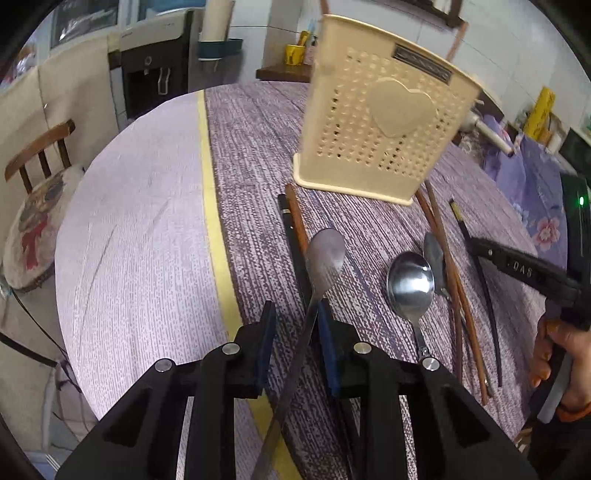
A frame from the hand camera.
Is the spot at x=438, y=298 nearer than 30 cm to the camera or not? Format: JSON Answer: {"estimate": true}
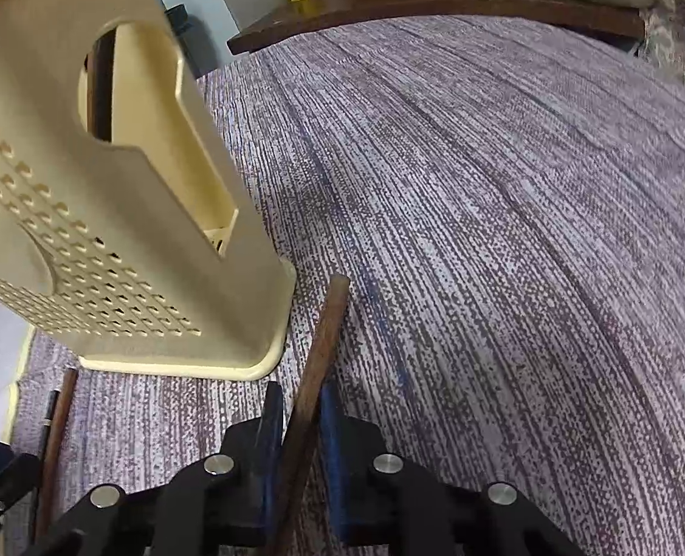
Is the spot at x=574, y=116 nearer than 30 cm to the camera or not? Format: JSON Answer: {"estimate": true}
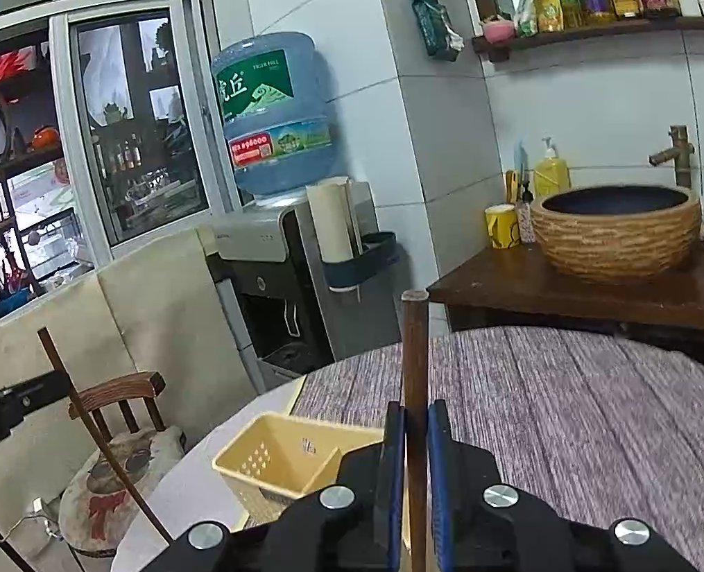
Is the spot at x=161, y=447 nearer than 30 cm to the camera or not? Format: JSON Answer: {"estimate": false}
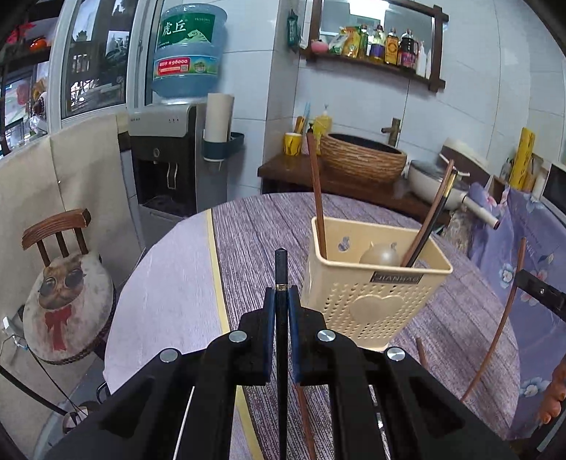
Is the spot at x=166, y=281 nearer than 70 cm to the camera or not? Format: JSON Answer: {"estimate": true}
